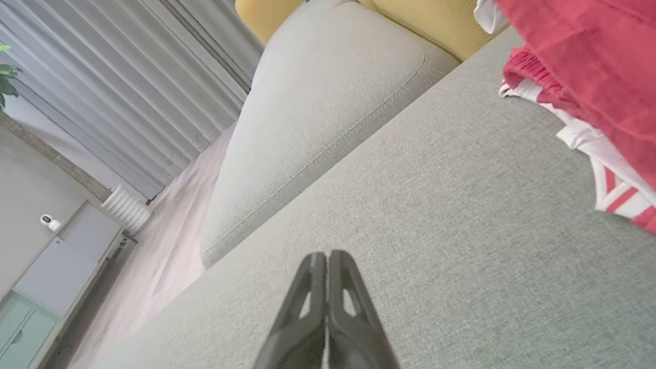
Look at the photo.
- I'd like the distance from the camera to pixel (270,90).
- The depth is 116.6 centimetres.
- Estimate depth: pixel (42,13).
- It's about 348.7 centimetres away.
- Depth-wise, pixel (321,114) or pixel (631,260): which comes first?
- Pixel (631,260), I think.
